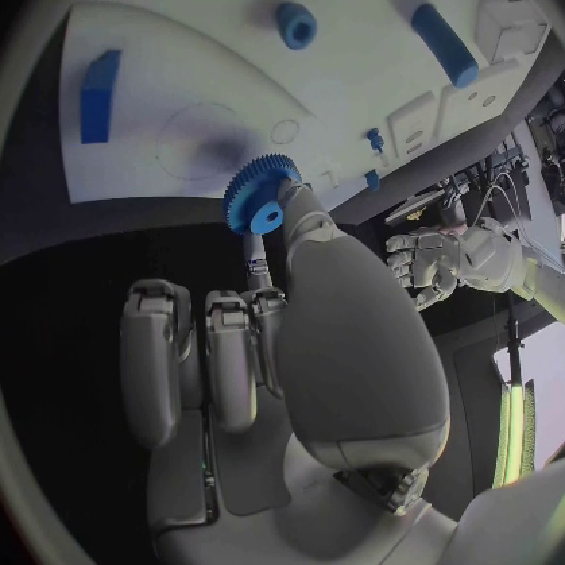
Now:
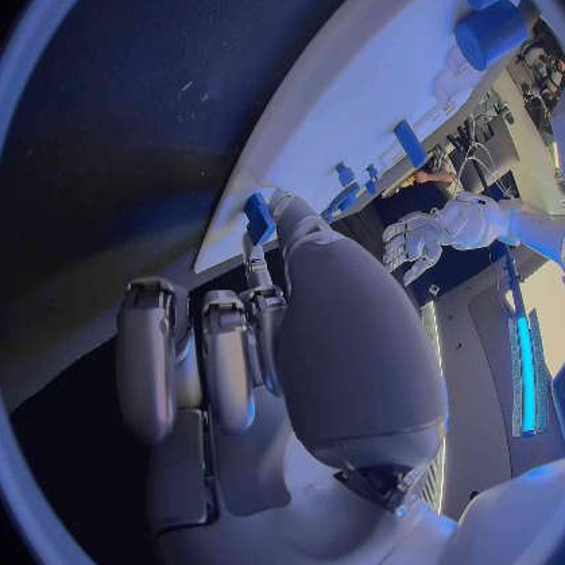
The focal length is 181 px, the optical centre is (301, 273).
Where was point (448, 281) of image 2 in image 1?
[436, 327]
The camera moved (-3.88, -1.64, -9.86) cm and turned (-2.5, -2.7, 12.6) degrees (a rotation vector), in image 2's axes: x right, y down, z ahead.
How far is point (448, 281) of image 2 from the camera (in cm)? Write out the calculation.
In image 1: (436, 327)
Lens distortion: too large to triangulate
Depth by eye ≈ 219.4 cm
